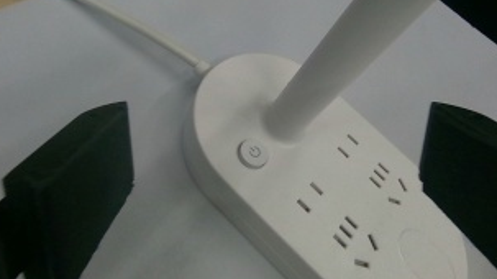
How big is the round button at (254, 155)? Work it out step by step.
Actual span ~ 1.5 cm
Endpoints: (242, 143), (263, 164)
Apparent span = sqrt((263 - 242)**2 + (164 - 143)**2) = 30 px
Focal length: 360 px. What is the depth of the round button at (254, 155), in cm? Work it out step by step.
Distance = focal length * actual span / apparent span = 360 * 1.5 / 30 = 18.0 cm
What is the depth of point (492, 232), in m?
0.07
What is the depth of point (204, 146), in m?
0.18
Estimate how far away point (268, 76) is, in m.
0.21
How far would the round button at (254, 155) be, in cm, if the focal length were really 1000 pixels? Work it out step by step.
Distance = focal length * actual span / apparent span = 1000 * 1.5 / 30 = 50.0 cm
